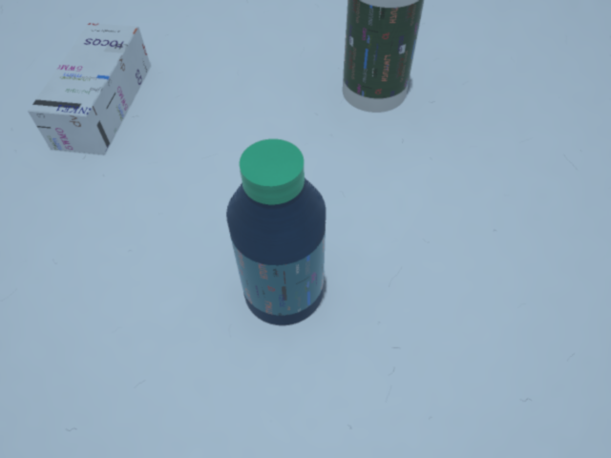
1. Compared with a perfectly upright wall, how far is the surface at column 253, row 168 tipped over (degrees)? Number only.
90
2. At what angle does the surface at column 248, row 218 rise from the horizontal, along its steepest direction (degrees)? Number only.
61
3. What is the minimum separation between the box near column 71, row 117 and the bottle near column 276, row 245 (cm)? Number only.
17
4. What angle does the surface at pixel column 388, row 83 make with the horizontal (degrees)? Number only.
90
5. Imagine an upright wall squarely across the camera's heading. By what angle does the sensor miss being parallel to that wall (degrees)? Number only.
54
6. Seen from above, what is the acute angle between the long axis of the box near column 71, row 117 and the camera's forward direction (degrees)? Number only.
9
